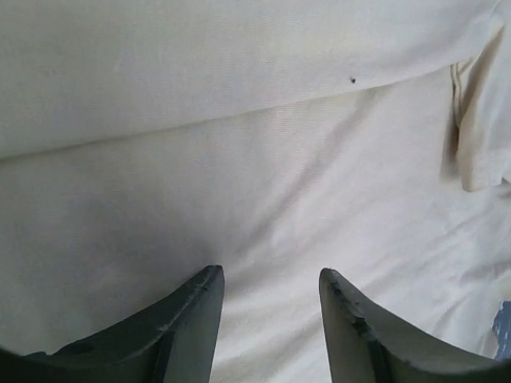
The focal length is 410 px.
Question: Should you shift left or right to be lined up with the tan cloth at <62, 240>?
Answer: Left

